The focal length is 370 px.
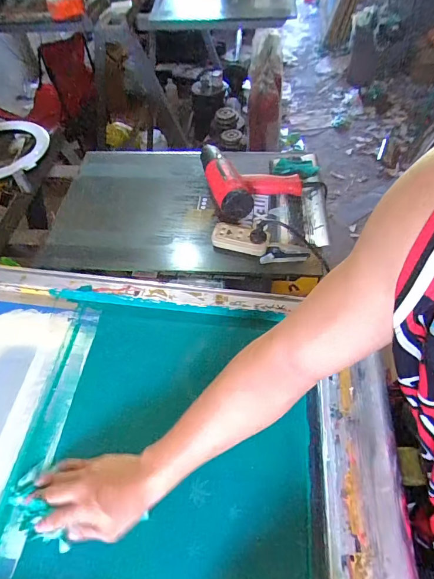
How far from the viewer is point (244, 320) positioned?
64.8 centimetres

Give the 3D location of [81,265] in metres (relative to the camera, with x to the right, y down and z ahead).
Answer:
(-0.290, -0.052, 0.799)

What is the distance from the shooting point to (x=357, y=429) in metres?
0.50

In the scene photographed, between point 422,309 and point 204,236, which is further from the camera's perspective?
point 204,236

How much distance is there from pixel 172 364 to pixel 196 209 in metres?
0.39

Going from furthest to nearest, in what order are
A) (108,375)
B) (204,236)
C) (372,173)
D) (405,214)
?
(372,173)
(204,236)
(108,375)
(405,214)

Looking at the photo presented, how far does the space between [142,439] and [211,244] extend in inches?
16.10

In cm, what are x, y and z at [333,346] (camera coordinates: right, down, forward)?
(11.1, 5.4, 35.7)

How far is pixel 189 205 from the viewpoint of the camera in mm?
878

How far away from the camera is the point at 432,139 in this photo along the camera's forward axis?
92.23 inches

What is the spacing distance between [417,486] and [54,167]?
1.02 meters

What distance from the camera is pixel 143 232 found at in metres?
0.82

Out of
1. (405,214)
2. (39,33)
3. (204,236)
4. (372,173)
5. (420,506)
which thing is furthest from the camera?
(372,173)

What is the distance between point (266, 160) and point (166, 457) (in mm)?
730

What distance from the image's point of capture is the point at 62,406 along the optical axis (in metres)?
0.57

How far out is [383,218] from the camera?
0.28 metres

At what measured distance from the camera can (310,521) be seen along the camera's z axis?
1.652 ft

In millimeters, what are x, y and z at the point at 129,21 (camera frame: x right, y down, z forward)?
(-400, -1219, 1702)

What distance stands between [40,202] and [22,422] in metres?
0.58

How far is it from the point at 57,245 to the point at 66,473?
0.49 metres

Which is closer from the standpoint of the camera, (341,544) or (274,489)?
(341,544)

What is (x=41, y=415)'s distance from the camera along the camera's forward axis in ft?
1.83

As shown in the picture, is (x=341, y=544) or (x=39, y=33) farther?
(x=39, y=33)
